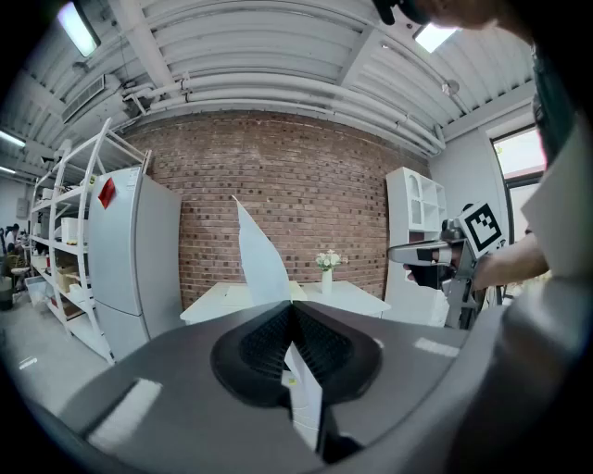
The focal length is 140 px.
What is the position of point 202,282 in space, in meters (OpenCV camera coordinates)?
(-0.834, 0.436, 1.100)

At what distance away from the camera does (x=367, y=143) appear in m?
1.459

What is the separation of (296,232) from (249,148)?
3.093 ft

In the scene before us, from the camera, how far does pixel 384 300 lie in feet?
4.774

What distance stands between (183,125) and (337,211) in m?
1.941

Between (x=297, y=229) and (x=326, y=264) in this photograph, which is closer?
(x=326, y=264)

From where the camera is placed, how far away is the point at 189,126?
1068mm

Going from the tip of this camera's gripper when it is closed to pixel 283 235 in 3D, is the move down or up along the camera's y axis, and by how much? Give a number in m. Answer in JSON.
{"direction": "up", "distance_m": 0.048}

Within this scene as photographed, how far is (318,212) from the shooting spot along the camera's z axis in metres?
1.310

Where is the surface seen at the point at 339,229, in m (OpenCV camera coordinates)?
(0.451, -0.059, 1.350)

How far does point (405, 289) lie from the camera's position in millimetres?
1164

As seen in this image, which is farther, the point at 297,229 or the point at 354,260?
the point at 354,260

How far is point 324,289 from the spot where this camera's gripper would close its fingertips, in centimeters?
96.8

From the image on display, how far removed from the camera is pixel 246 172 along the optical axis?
3.906ft

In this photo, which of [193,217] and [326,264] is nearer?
[326,264]

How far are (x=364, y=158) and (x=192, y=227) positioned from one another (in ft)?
6.470

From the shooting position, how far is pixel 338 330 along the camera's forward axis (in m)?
0.060

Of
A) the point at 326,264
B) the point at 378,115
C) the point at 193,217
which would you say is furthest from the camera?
the point at 378,115

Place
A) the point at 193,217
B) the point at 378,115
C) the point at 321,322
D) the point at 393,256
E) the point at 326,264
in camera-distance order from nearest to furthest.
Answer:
the point at 321,322, the point at 393,256, the point at 326,264, the point at 193,217, the point at 378,115

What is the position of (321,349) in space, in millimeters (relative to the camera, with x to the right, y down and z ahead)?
(16, 68, 69)

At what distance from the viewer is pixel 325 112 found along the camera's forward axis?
1234mm

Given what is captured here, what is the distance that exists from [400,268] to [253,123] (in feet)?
7.150

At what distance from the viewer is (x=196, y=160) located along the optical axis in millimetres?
1098

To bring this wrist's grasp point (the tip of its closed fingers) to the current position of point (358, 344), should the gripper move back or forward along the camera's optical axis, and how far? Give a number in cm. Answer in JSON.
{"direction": "back", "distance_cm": 6.3}

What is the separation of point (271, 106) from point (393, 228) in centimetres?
190.4

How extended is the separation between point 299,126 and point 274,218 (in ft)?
3.513

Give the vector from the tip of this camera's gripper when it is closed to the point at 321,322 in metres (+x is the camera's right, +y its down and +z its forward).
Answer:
(0.007, -0.003, -0.039)
